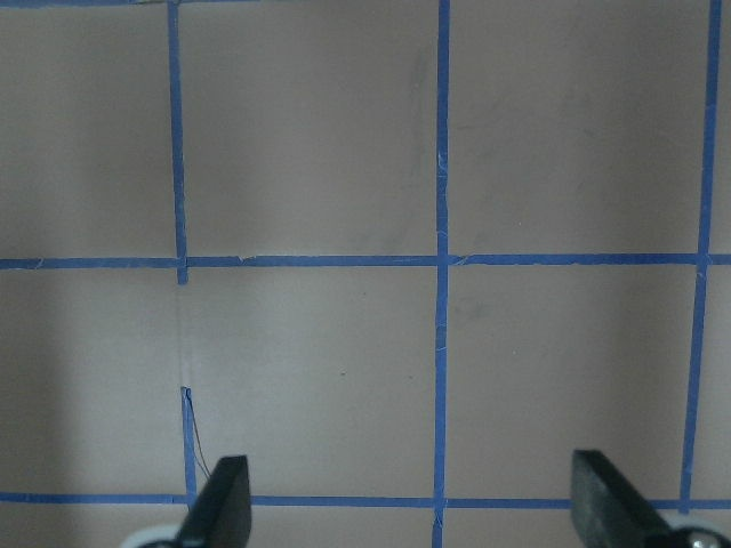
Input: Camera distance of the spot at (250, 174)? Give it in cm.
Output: 49.3 centimetres
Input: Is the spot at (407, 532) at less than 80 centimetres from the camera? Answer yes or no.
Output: Yes
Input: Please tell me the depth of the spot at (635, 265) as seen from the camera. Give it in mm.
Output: 492 millimetres
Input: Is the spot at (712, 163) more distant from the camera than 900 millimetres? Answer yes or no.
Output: No
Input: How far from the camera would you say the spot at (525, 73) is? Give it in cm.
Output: 47.5 centimetres
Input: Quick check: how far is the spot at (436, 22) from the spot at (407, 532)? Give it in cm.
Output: 48.6 centimetres
